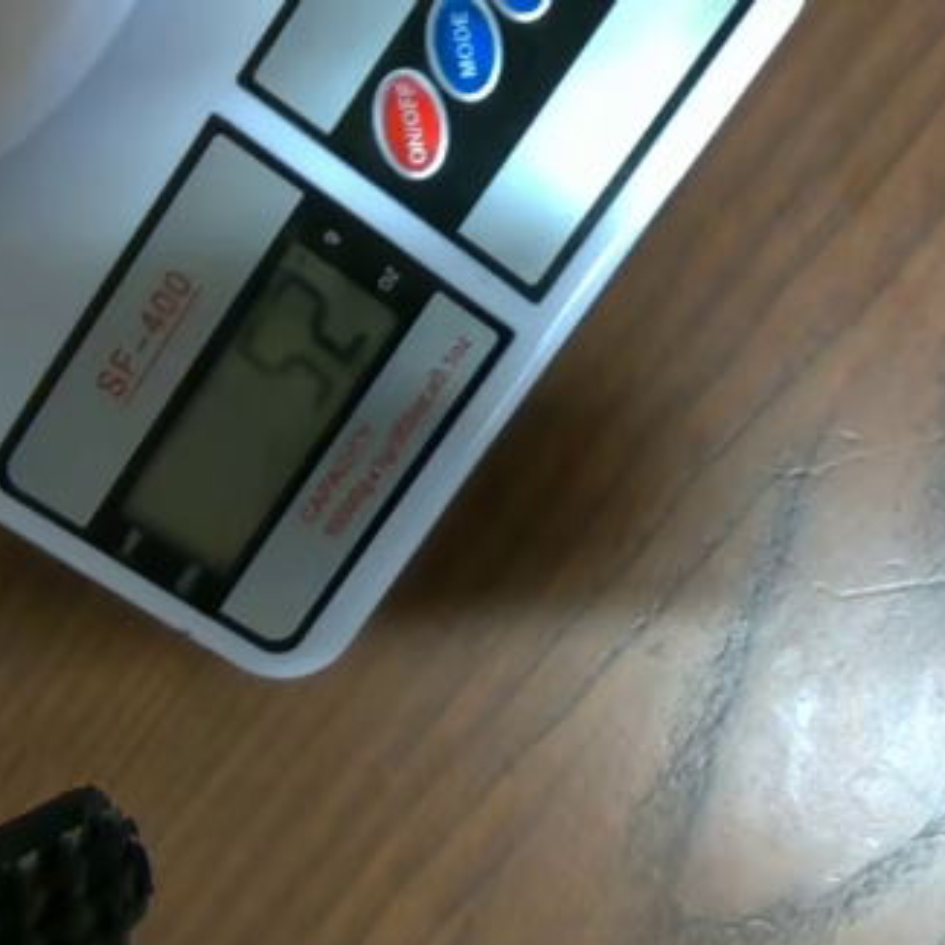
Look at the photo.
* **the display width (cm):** 2.0
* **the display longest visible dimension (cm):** 5.2
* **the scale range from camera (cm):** 14.8
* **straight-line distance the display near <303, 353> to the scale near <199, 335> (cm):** 1.6
